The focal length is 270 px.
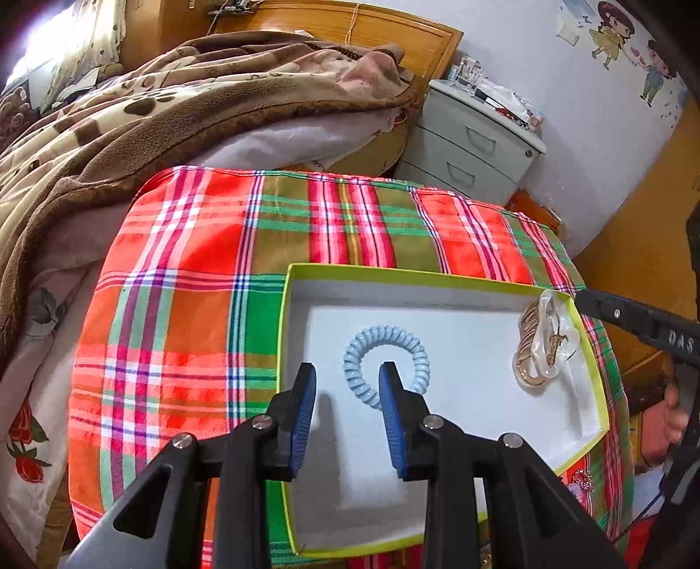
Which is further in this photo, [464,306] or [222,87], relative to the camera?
[222,87]

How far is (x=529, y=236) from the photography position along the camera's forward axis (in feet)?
0.99

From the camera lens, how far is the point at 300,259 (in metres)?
0.19

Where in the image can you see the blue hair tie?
(351,367)

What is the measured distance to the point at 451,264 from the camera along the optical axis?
0.739 feet

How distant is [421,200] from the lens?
27.0 centimetres

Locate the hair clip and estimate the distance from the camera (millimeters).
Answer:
(543, 344), 171 millimeters

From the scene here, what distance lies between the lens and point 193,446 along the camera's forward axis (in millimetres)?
64

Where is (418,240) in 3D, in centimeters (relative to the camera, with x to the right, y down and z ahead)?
(6.3, -5.2, 22.5)

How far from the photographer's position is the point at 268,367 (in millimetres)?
146

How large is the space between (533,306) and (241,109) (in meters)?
0.47

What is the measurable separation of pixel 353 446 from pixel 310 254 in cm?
13.4

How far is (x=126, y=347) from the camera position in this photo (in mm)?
122

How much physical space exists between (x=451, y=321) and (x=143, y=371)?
0.21 m

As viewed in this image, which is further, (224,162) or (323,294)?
(224,162)

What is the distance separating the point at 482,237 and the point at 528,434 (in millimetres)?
199

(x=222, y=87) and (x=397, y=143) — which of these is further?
(x=397, y=143)

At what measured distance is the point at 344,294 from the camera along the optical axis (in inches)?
6.74

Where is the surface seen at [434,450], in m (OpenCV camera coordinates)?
(0.027, 0.045, 0.069)

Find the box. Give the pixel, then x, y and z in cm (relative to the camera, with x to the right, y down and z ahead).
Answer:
(396, 272), at (3.1, -1.8, 16.4)
